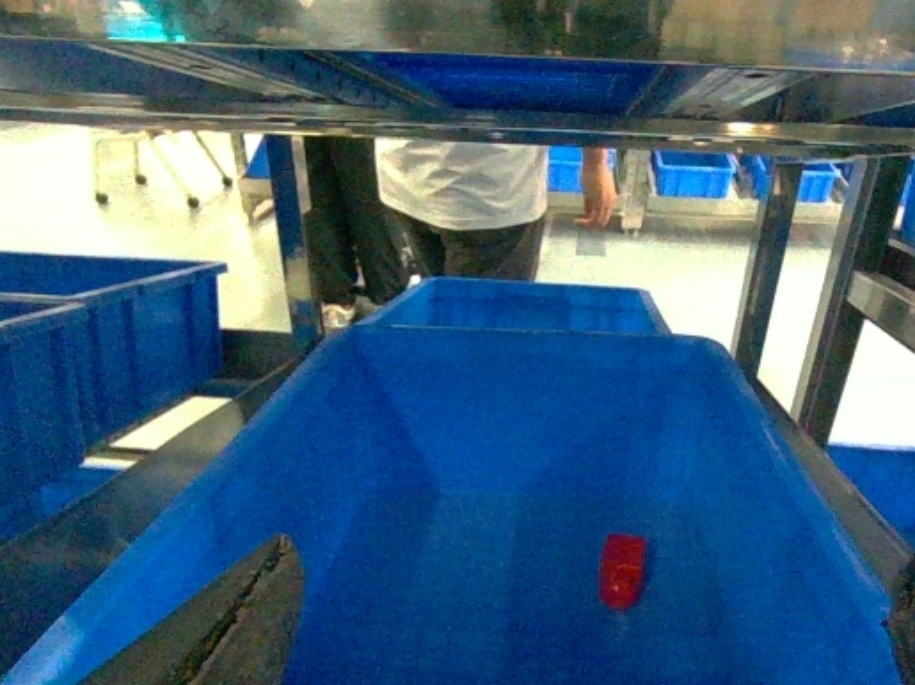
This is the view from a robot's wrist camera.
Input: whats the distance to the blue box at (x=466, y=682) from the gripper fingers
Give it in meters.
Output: 0.407 meters
